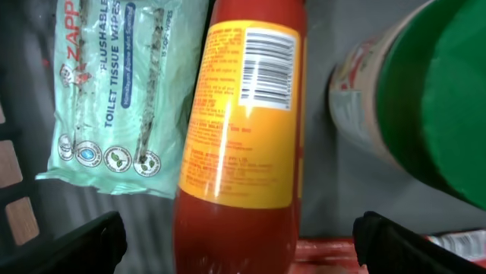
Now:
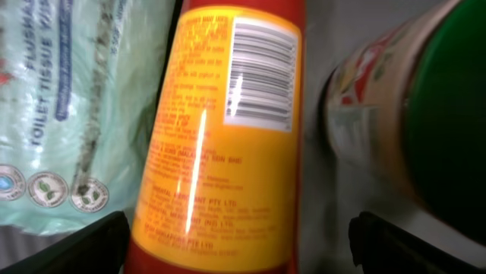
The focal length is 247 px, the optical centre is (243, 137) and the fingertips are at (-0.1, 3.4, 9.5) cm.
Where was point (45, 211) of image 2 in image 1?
[116, 175]
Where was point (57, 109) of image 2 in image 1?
[123, 99]
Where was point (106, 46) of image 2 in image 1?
[158, 50]
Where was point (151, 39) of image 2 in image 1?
[190, 43]
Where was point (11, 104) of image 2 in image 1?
[90, 96]
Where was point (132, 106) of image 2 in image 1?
[177, 96]
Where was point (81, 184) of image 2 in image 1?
[142, 155]
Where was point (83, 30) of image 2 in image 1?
[142, 40]
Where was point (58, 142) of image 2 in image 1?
[124, 124]
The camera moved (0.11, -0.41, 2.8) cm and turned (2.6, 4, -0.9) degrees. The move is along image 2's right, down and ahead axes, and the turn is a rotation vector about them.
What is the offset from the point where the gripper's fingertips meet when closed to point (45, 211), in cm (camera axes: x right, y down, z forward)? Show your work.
Match in image 1: (116, 175)
Lens distortion: small
With the camera's turn undone = (116, 175) rotated by (-2.6, -4, 0.9) degrees = (91, 186)
Shift in x = 91 - 45 = 46 px
Pixels from centre = 91 - 243 = -152 px
Depth = (focal length · move right - pixels from centre · move ahead) / shift = (247 · 0.11 - (-152) · 2.8) / 46 = (27.17 - (-425.6)) / 46 = 452.77 / 46 = 9.8 cm
Right of the camera = (x - centre x) · depth / focal length = (45 - 243) · 9.8 / 247 = -7.9 cm
Down from the camera = (y - centre y) · depth / focal length = (211 - 137) · 9.8 / 247 = 2.9 cm
Offset = (right, down, depth) - fingertips = (-7.9, 2.9, 9.8) - (-0.1, 3.4, 9.5) = (-7.8, -0.5, 0.3) cm
Between the fingers? no
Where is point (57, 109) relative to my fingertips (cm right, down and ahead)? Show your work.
Match in image 1: (123, 99)
Lens distortion: small
With the camera's turn undone = (123, 99) rotated by (-2.6, -4, 0.9) degrees = (102, 107)
Shift in x = 102 - 57 = 45 px
Pixels from centre = 102 - 243 = -141 px
Depth = (focal length · move right - pixels from centre · move ahead) / shift = (247 · 0.11 - (-141) · 2.8) / 45 = (27.17 - (-394.8)) / 45 = 421.97 / 45 = 9.4 cm
Right of the camera = (x - centre x) · depth / focal length = (57 - 243) · 9.4 / 247 = -7.1 cm
Down from the camera = (y - centre y) · depth / focal length = (109 - 137) · 9.4 / 247 = -1.1 cm
Offset = (right, down, depth) - fingertips = (-7.1, -1.1, 9.4) - (-0.1, 3.4, 9.5) = (-7.0, -4.5, -0.1) cm
Between the fingers? no
